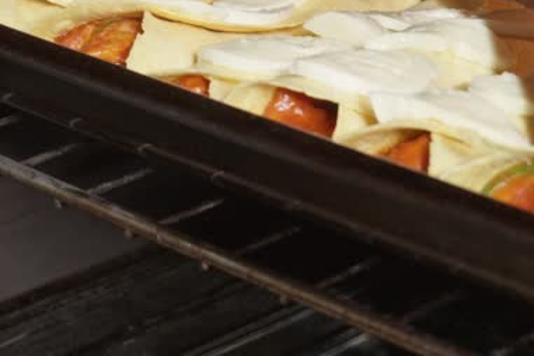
Between pixel (0, 60) and pixel (97, 236), the object deeper in the scene is pixel (97, 236).
From the viewpoint of this photo, the white cheese slice at (452, 114) is 86.3 centimeters away.
The camera depth at pixel (146, 104) is 84.8 centimeters.
In camera coordinates, pixel (416, 145) has a depth of 86.8 centimeters.
As the crow flies, the white cheese slice at (452, 114) to pixel (416, 145) is 1.9 centimeters.
